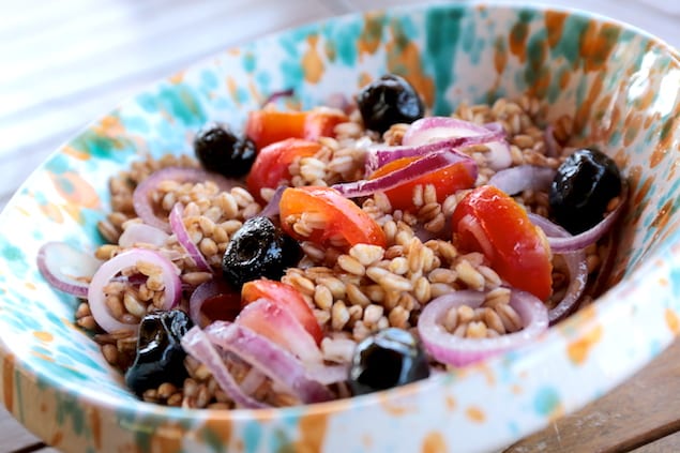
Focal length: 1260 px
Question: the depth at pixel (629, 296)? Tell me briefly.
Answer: Somewhere near 0.293 meters.

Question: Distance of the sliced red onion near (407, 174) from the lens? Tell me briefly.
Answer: Roughly 0.369 meters.

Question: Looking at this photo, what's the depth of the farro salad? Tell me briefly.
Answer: Close to 0.359 meters.

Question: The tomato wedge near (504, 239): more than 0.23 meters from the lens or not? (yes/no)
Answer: yes

